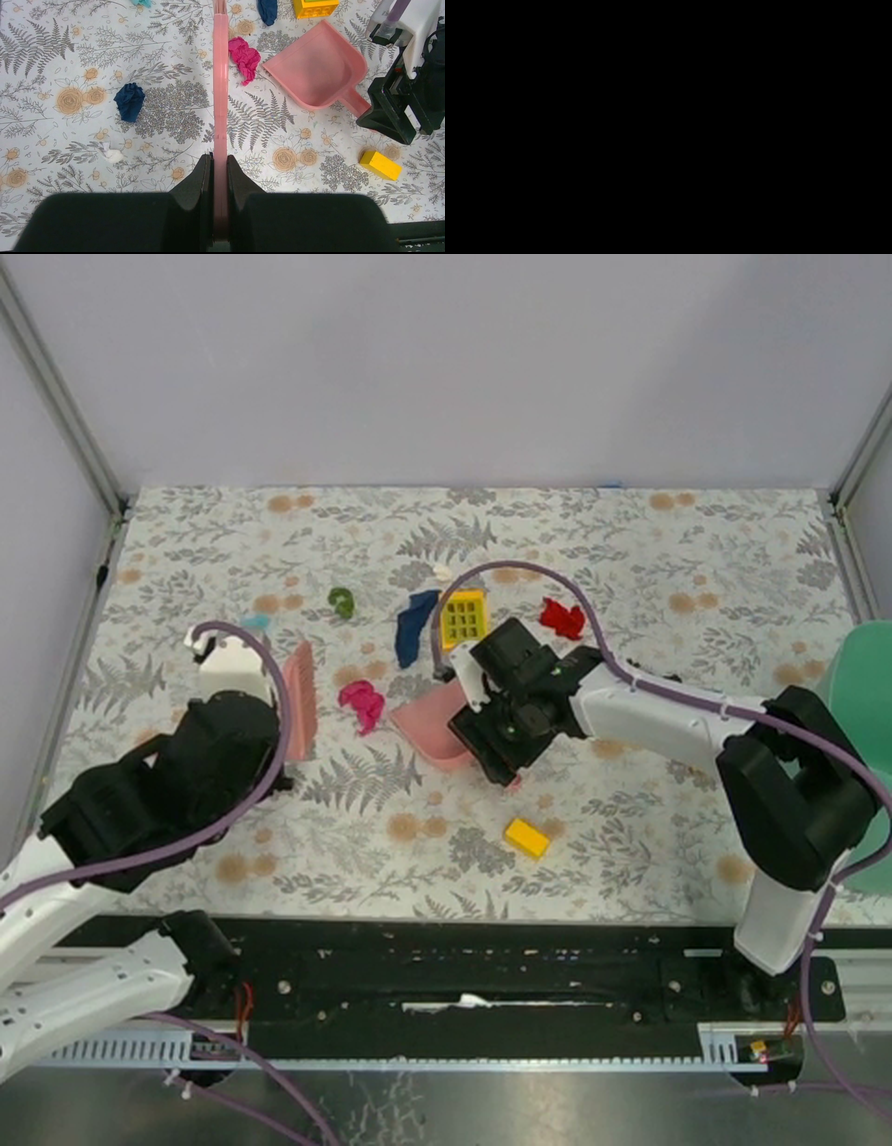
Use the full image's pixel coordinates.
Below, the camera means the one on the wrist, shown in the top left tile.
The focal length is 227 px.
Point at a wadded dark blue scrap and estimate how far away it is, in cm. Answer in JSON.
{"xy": [130, 101], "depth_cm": 36.0}
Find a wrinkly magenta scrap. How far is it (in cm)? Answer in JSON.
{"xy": [245, 57], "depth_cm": 37.6}
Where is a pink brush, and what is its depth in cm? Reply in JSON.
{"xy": [220, 94], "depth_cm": 15.3}
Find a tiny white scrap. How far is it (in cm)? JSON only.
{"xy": [113, 154], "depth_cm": 34.8}
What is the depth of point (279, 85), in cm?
38.8
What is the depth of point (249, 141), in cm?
37.3
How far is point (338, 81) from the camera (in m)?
0.39
